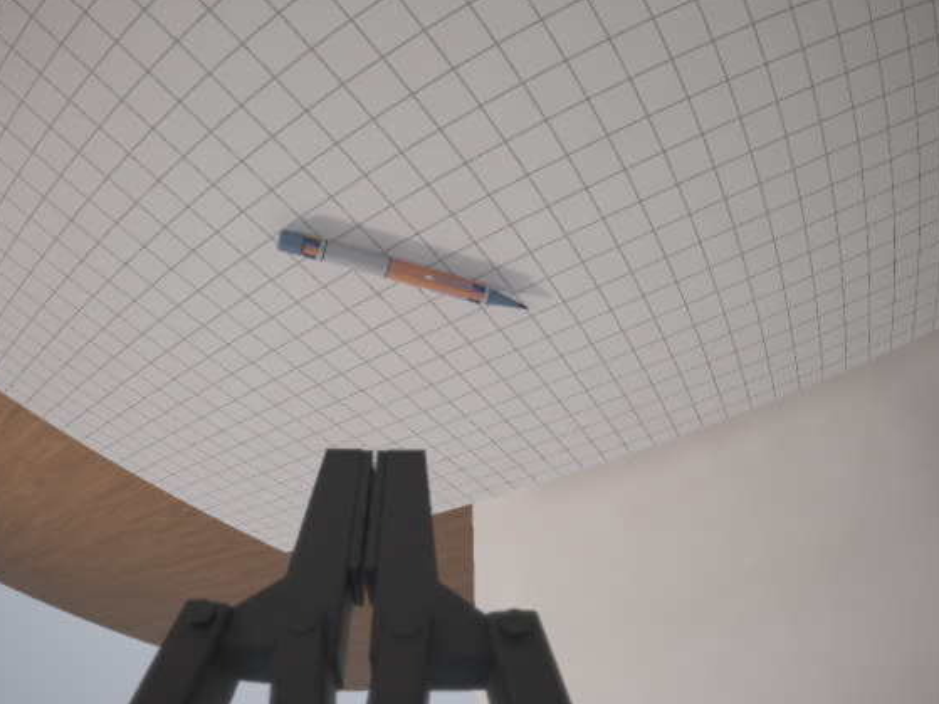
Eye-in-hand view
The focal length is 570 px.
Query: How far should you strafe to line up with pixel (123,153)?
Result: 0.097 meters left
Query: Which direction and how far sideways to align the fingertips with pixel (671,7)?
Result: 0.082 meters right
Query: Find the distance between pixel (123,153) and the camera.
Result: About 0.174 meters
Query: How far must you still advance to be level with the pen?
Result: About 0.108 meters
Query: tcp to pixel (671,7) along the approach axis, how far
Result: About 0.077 meters
